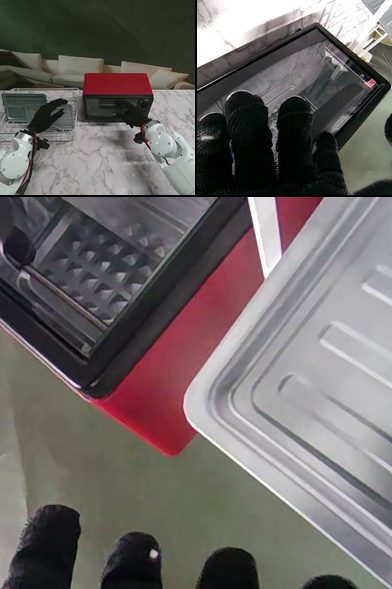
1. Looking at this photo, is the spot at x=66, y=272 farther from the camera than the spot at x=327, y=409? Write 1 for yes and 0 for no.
1
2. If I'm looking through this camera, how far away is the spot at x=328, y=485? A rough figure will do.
The spot at x=328, y=485 sits about 18 cm away.
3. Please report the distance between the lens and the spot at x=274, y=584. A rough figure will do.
Close to 60 cm.
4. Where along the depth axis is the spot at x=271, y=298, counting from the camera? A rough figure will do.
Estimated at 19 cm.
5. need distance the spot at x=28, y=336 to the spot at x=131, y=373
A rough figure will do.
Best guess: 6 cm.
